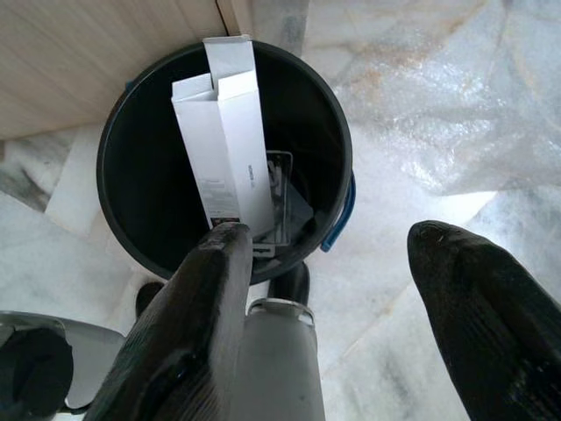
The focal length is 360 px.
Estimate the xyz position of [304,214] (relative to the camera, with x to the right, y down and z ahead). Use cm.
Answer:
(4.3, 1.6, 61.7)

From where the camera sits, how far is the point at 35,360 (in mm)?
287

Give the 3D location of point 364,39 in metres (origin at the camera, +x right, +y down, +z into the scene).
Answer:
(0.167, -0.329, 0.700)

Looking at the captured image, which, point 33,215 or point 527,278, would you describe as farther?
point 33,215

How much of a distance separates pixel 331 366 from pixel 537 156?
0.549 metres

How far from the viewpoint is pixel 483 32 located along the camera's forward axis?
0.687 m

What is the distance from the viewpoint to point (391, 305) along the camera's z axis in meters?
0.654

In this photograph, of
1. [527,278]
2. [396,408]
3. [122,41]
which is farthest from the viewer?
[396,408]

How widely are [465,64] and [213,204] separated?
1.807 feet

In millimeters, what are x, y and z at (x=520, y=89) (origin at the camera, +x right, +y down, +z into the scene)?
(460, -222, 675)

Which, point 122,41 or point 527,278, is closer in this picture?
point 527,278

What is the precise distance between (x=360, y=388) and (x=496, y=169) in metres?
0.479

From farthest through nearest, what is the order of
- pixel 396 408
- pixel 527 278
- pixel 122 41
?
pixel 396 408, pixel 122 41, pixel 527 278

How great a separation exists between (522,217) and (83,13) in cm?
75.4

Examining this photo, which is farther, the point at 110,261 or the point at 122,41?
the point at 110,261

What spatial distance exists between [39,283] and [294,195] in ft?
1.807

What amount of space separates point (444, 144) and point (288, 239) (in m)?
0.352

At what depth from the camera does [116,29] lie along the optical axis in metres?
0.407

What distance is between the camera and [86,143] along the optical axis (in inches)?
29.07

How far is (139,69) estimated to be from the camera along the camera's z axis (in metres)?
0.500

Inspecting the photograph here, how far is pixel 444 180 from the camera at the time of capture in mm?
669

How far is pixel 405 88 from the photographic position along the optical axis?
68.7 centimetres

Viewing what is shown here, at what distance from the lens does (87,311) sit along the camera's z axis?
0.706 meters
